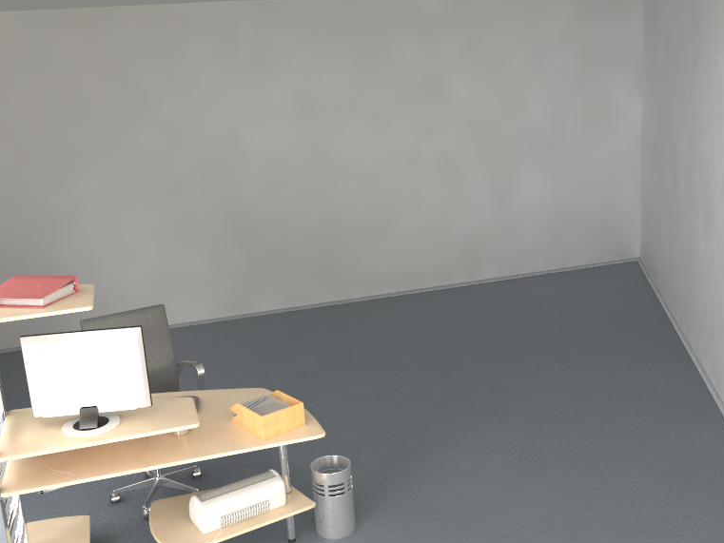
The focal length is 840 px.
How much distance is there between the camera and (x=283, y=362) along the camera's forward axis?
6.98m

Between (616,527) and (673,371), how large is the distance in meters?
2.28

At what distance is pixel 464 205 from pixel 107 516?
17.0ft

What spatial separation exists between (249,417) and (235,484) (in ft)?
1.30

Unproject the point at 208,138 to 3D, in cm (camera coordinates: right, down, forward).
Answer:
(-143, -125, 790)

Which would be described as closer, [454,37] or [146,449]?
[146,449]

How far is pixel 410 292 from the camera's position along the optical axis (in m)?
8.79

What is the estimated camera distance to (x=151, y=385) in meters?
4.94

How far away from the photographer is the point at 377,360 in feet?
22.6

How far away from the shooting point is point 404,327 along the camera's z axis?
25.2 feet

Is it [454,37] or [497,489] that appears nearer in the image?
[497,489]

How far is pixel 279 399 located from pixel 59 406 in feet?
3.29

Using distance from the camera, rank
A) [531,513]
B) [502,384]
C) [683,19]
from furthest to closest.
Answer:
[683,19]
[502,384]
[531,513]

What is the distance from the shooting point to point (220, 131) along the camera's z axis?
26.0ft

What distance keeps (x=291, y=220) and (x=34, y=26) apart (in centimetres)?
286

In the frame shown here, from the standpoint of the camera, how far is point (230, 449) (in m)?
3.75

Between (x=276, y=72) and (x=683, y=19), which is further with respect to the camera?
(x=276, y=72)

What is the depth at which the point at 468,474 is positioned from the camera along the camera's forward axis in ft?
16.1

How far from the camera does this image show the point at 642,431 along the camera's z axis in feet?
17.4

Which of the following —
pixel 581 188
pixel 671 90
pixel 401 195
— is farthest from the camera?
pixel 581 188

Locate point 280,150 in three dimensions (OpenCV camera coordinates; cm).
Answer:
(-79, -116, 811)

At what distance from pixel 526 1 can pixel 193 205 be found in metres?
3.91

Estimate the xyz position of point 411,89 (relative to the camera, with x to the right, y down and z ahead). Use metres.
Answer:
(0.49, -1.80, 8.36)
